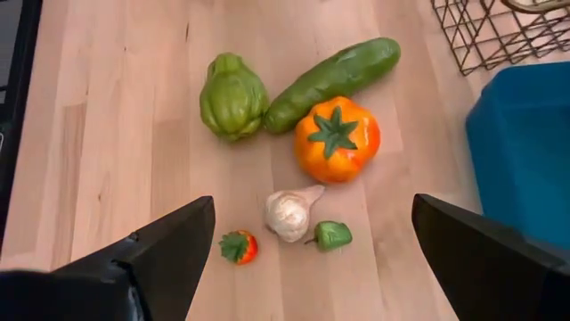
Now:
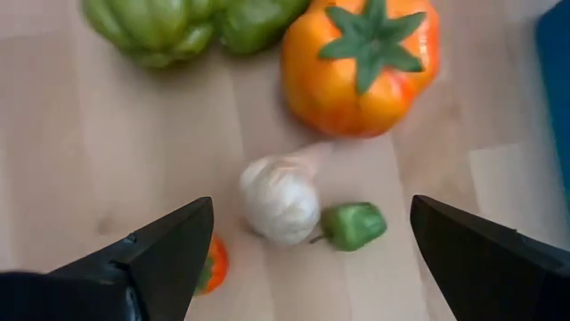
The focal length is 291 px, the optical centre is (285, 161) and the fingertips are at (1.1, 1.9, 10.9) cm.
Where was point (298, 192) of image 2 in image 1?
[294, 209]
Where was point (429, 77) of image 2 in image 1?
[372, 151]
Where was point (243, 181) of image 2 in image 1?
[267, 202]
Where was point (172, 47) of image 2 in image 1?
[239, 131]
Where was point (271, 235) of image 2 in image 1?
[279, 232]
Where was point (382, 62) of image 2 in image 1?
[338, 144]
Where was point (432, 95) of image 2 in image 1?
[389, 161]
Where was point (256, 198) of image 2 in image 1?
[271, 210]
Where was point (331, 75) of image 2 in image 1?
[313, 149]
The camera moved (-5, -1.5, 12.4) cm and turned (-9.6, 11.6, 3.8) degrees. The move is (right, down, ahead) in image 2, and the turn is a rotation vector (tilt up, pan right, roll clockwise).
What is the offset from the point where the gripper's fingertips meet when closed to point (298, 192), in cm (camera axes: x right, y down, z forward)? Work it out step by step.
Match in image 1: (294, 209)
Lens distortion: small
Corrected for the turn = (294, 209) rotated by (9.6, -11.6, -3.8) degrees = (236, 161)
Disparity in x = 236 - 298 = -62 px
Pixels from centre = 236 - 285 = -49 px
Depth = (focal length * move right - pixels from centre * move ahead) / disparity = (291 * (-5) - (-49) * 12.4) / (-62) = (-1455 - (-607.6)) / (-62) = -847.4 / (-62) = 13.7 cm
Right of the camera = (x - centre x) * depth / focal length = (298 - 285) * 13.7 / 291 = 0.6 cm
Down from the camera = (y - centre y) * depth / focal length = (192 - 161) * 13.7 / 291 = 1.5 cm
From the fingertips = (right, down, depth) - fingertips = (0.6, 1.5, 13.7) - (1.1, 1.9, 10.9) = (-0.5, -0.4, 2.8) cm
Would the fingertips close on that exact spot? no
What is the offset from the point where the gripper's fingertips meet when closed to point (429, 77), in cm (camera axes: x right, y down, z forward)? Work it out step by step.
Match in image 1: (372, 151)
Lens distortion: small
Corrected for the turn = (372, 151) rotated by (9.6, -11.6, -3.8) degrees = (309, 99)
Disparity in x = 309 - 429 = -120 px
Pixels from centre = 309 - 285 = 24 px
Depth = (focal length * move right - pixels from centre * move ahead) / disparity = (291 * (-5) - 24 * 12.4) / (-120) = (-1455 - 297.6) / (-120) = -1752.6 / (-120) = 14.6 cm
Right of the camera = (x - centre x) * depth / focal length = (429 - 285) * 14.6 / 291 = 7.2 cm
Down from the camera = (y - centre y) * depth / focal length = (77 - 161) * 14.6 / 291 = -4.2 cm
From the fingertips = (right, down, depth) - fingertips = (7.2, -4.2, 14.6) - (1.1, 1.9, 10.9) = (6.1, -6.1, 3.7) cm
Would the fingertips close on that exact spot? no
